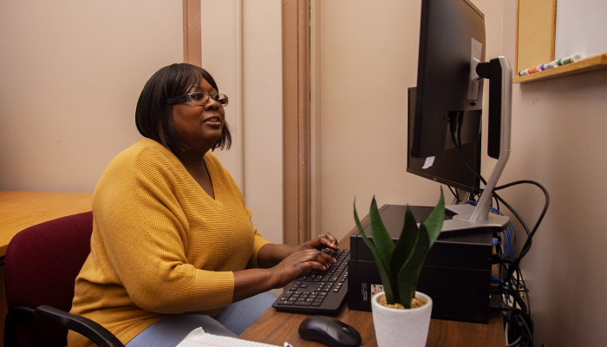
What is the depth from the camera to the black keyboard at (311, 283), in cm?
94.7
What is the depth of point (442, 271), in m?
0.810
